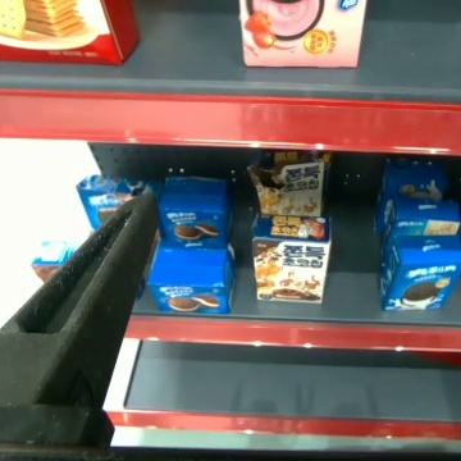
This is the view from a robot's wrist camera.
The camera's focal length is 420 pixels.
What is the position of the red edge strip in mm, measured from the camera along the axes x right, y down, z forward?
(1, -92, 319)
